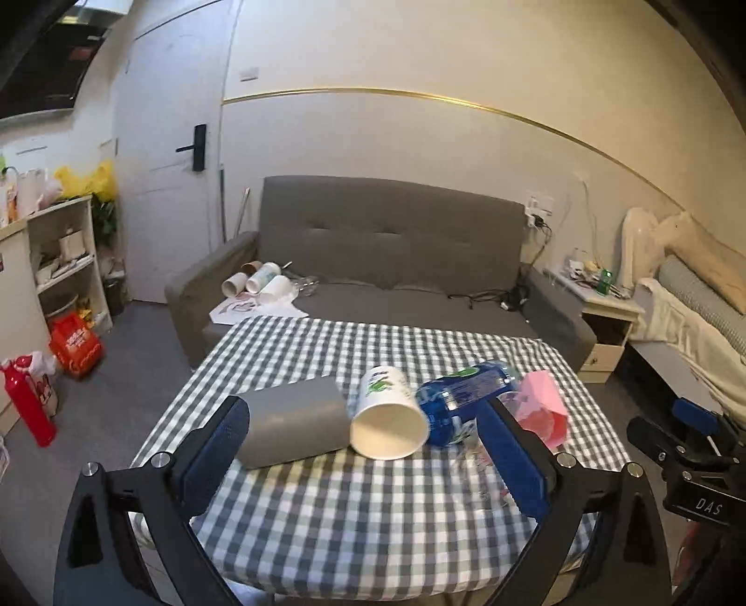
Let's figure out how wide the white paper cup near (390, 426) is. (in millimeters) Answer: 58 mm
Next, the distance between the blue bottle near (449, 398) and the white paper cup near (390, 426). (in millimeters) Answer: 60 mm
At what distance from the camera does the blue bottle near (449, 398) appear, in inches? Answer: 9.6 in
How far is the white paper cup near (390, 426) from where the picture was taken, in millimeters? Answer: 251 mm
